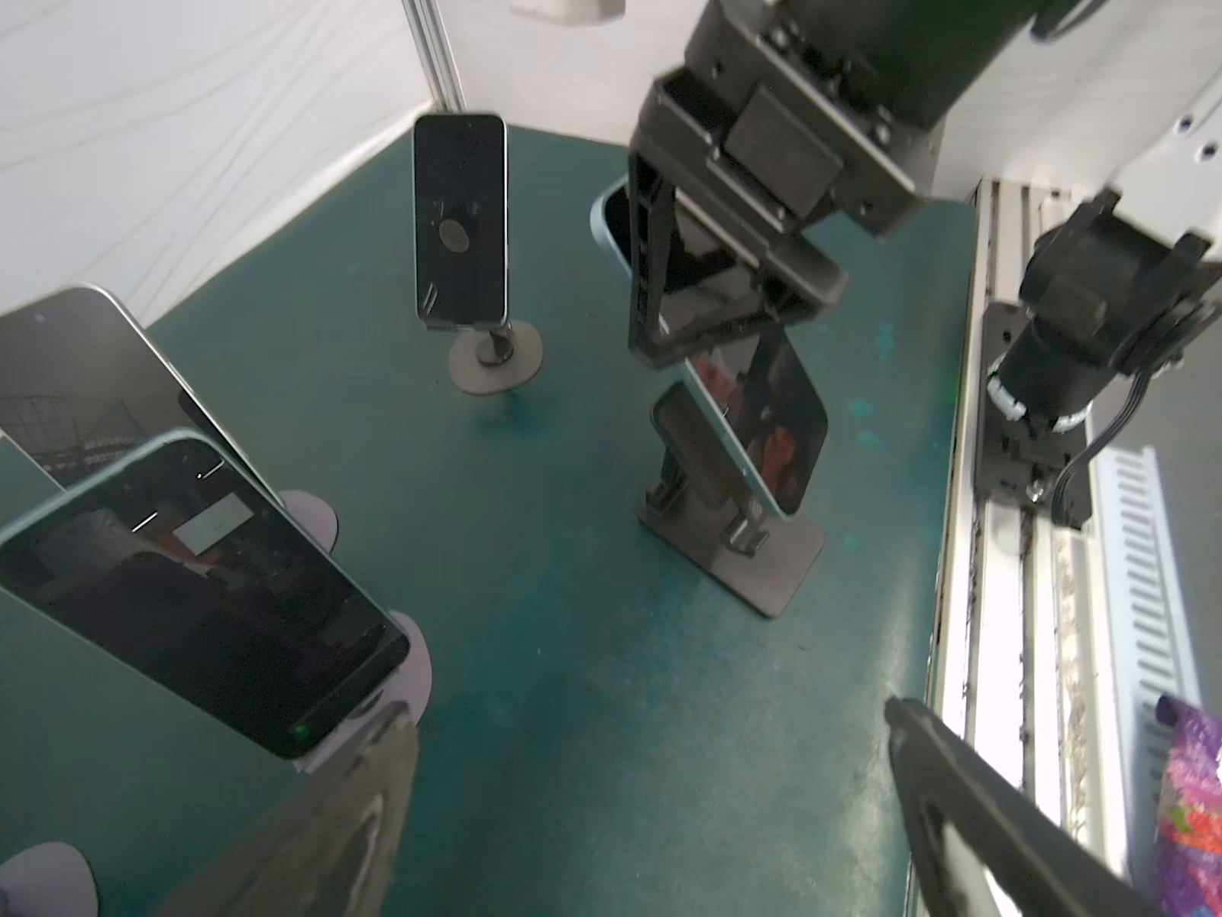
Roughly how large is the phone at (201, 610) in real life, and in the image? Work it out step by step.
Physical span ≈ 14.0 cm
Opposite edges: (77, 484), (324, 736)
Apparent span = √((324 - 77)² + (736 - 484)²) = 353 px
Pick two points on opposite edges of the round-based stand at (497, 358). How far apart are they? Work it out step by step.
Physical span ≈ 8.2 cm
Opposite edges: (449, 370), (543, 348)
Apparent span = √((543 - 449)² + (370 - 348)²) = 97 px
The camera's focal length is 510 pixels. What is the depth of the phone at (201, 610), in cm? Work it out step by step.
Distance = focal length · physical span / apparent span = 510 · 14.0 / 353 = 20.2 cm
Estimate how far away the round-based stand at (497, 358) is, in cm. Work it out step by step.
Distance = focal length · physical span / apparent span = 510 · 8.2 / 97 = 43.1 cm
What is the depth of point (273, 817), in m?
0.07
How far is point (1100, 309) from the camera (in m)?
0.30
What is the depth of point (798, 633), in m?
0.31
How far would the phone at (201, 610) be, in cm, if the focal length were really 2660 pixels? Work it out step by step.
Distance = focal length · physical span / apparent span = 2660 · 14.0 / 353 = 105.5 cm
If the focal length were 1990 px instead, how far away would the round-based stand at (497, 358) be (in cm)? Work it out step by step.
Distance = focal length · physical span / apparent span = 1990 · 8.2 / 97 = 168.2 cm
